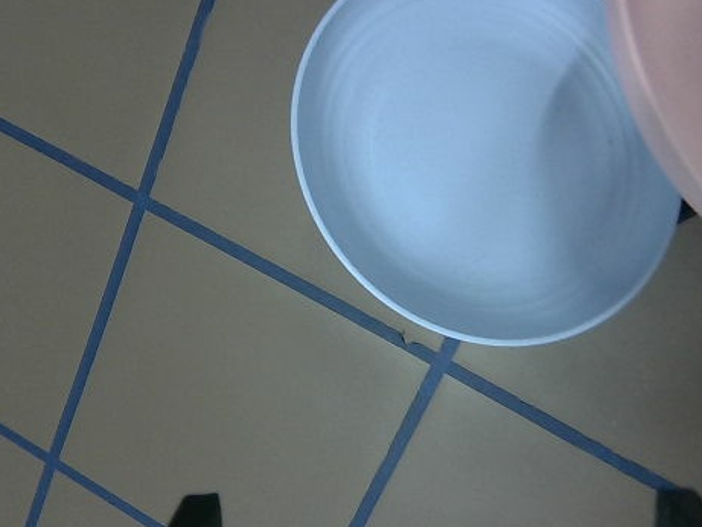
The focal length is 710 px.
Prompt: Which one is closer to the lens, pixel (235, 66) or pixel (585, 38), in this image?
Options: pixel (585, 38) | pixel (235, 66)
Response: pixel (585, 38)

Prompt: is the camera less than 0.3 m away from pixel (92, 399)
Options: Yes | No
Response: No

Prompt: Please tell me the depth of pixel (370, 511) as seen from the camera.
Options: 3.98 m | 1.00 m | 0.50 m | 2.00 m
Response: 0.50 m

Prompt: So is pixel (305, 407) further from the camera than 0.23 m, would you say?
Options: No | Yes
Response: Yes

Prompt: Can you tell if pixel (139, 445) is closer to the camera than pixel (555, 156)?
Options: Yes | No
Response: No

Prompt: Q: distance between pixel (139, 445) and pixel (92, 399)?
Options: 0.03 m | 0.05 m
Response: 0.05 m

